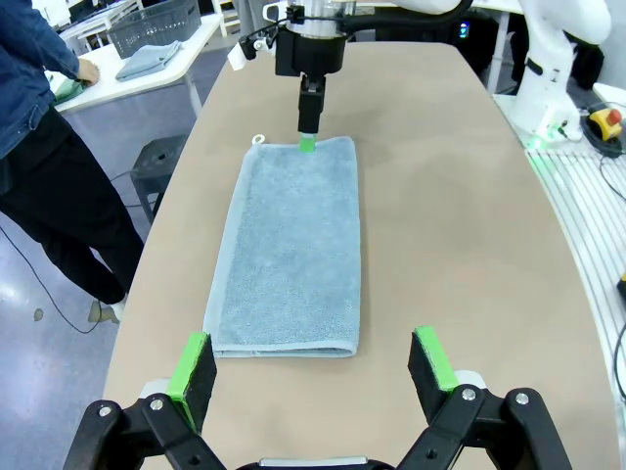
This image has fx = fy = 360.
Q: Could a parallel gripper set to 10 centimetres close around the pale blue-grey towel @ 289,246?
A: Nope
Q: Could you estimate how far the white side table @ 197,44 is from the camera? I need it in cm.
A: Approx. 98.3 centimetres
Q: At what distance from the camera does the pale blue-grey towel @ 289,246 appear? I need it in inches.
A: Approx. 17.5 inches
